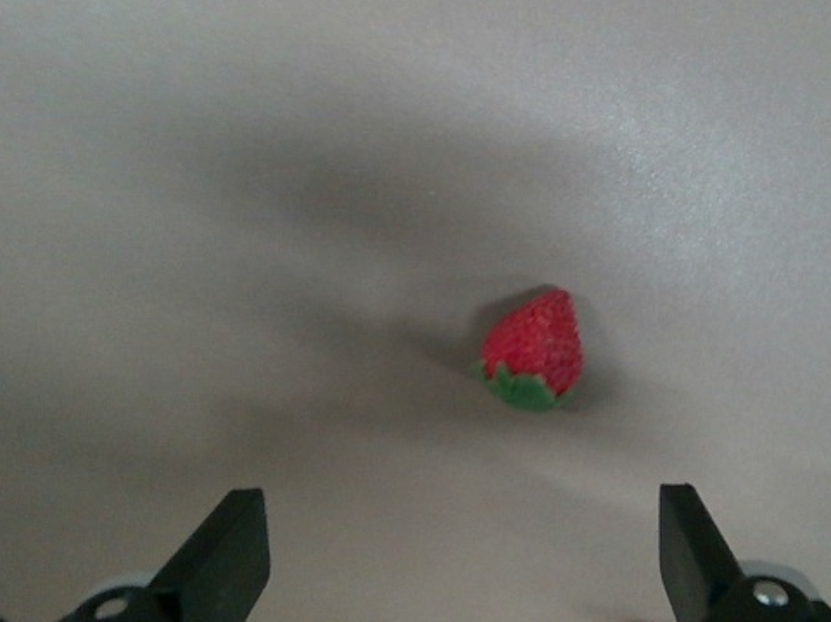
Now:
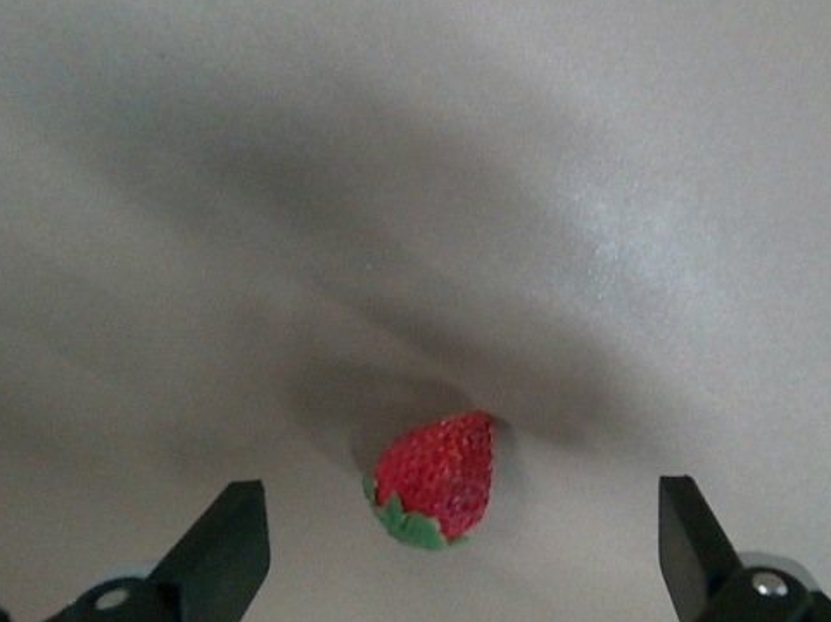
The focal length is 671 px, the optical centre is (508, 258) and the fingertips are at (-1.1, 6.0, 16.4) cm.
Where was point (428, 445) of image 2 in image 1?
[518, 319]
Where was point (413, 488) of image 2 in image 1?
[515, 355]
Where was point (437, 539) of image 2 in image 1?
[546, 394]
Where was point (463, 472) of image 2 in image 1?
[554, 334]
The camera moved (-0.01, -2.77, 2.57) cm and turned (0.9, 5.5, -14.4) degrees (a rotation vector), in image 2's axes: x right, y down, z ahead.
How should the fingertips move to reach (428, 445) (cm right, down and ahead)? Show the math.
Same point in image 1: (518, 319)
Lens distortion: small
Without the rotation = (518, 319) rotated by (-0.9, -5.5, 14.4) degrees = (437, 322)
Parallax in y = 322 - 445 = -123 px
Pixels from centre = 322 - 258 = 64 px
Depth = (focal length × move down - pixels from centre × move ahead) / parallax = (671 × (-2.77) - 64 × 2.57) / (-123) = (-1858.67 - 164.48) / (-123) = -2023.15 / (-123) = 16.4 cm
Right of the camera = (x - centre x) × depth / focal length = (428 - 508) × 16.4 / 671 = -2.0 cm
Down from the camera = (y - centre y) × depth / focal length = (445 - 258) × 16.4 / 671 = 4.6 cm
From the fingertips = (right, down, depth) - fingertips = (-2.0, 4.6, 16.4) - (-1.1, 6.0, 16.4) = (-0.9, -1.4, 0.0) cm
Between the fingers? maybe
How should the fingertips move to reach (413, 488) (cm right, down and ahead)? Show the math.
Same point in image 1: (515, 355)
Lens distortion: small
Without the rotation = (515, 355) rotated by (-0.9, -5.5, 14.4) degrees = (425, 357)
Parallax in y = 357 - 488 = -131 px
Pixels from centre = 357 - 258 = 99 px
Depth = (focal length × move down - pixels from centre × move ahead) / parallax = (671 × (-2.77) - 99 × 2.57) / (-131) = (-1858.67 - 254.43) / (-131) = -2113.1 / (-131) = 16.1 cm
Right of the camera = (x - centre x) × depth / focal length = (413 - 508) × 16.1 / 671 = -2.3 cm
Down from the camera = (y - centre y) × depth / focal length = (488 - 258) × 16.1 / 671 = 5.5 cm
From the fingertips = (right, down, depth) - fingertips = (-2.3, 5.5, 16.1) - (-1.1, 6.0, 16.4) = (-1.2, -0.5, -0.3) cm
Between the fingers? yes
